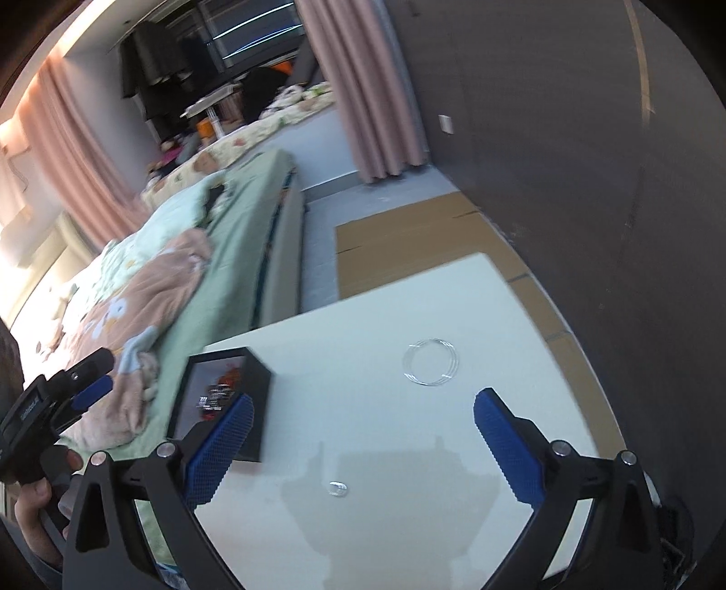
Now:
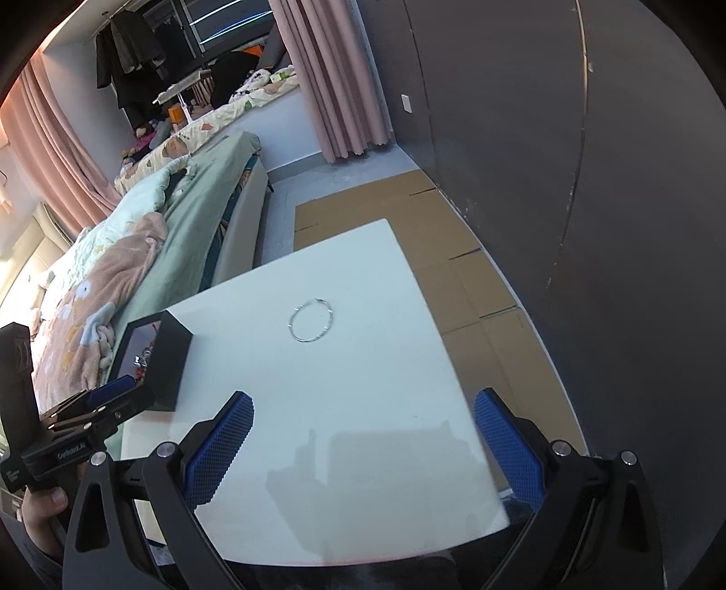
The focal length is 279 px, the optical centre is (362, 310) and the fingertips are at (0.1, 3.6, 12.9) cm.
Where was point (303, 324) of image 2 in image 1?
[423, 365]
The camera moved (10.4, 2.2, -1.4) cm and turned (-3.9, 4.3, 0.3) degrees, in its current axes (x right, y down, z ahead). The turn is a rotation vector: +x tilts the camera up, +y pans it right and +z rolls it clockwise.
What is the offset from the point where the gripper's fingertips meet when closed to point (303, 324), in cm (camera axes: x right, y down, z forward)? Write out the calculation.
In image 1: (423, 365)
Lens distortion: small
With the camera's turn undone = (423, 365) rotated by (3.9, -4.3, -0.3) degrees = (401, 345)
Shift in x = 401 − 303 = 98 px
Pixels from centre = 401 − 362 = 39 px
Depth = (focal length × move right − pixels from centre × move ahead) / shift = (279 × 10.4 − 39 × (-1.4)) / 98 = (2901.6 − (-54.6)) / 98 = 2956.2 / 98 = 30.2 cm
Right of the camera = (x − centre x) × depth / focal length = (303 − 362) × 30.2 / 279 = -6.4 cm
Down from the camera = (y − centre y) × depth / focal length = (324 − 310) × 30.2 / 279 = 1.5 cm
From the fingertips = (right, down, depth) − fingertips = (-6.4, 1.5, 30.2) − (0.1, 3.6, 12.9) = (-6.5, -2.1, 17.3) cm
Between the fingers? no
